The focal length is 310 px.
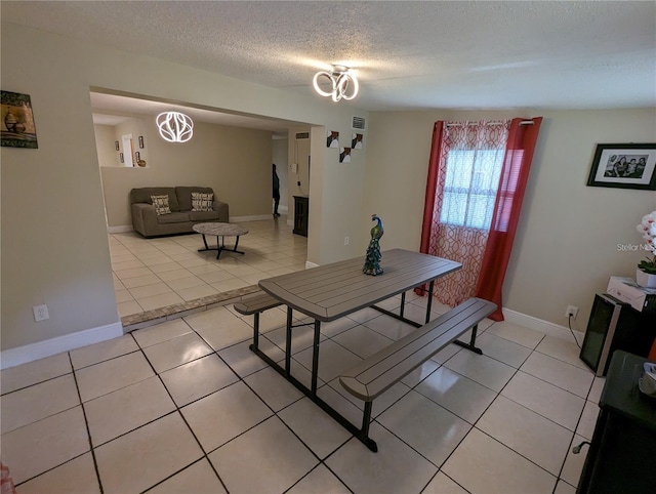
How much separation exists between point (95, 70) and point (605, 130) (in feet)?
12.9

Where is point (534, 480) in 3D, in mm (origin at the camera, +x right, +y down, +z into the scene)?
(1045, 1180, 1549)

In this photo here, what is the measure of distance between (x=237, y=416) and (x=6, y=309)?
1.75 meters

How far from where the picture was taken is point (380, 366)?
1.69 metres

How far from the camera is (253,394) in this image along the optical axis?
201 cm

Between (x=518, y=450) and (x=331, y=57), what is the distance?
2591mm

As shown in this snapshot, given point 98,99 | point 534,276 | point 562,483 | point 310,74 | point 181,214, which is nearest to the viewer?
point 562,483

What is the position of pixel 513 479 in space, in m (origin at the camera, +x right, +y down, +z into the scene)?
(0.93, 1.17, 1.55)

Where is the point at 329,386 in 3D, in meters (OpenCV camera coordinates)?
(0.01, 0.97, 2.13)

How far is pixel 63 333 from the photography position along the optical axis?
231 cm

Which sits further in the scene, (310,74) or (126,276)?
(126,276)

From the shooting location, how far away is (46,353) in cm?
225

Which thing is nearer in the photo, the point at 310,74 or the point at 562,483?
the point at 562,483

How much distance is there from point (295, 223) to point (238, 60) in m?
4.42

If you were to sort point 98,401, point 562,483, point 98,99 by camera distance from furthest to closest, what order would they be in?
point 98,99
point 98,401
point 562,483

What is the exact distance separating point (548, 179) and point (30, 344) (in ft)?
14.6

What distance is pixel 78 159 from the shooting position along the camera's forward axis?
2.15 metres

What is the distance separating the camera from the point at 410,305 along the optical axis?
3.48 metres

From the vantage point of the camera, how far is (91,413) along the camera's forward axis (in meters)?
1.80

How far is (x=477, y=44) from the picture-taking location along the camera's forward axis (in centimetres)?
161

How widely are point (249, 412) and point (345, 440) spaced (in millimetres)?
599

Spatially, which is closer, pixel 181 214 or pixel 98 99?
pixel 98 99

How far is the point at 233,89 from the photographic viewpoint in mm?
2752
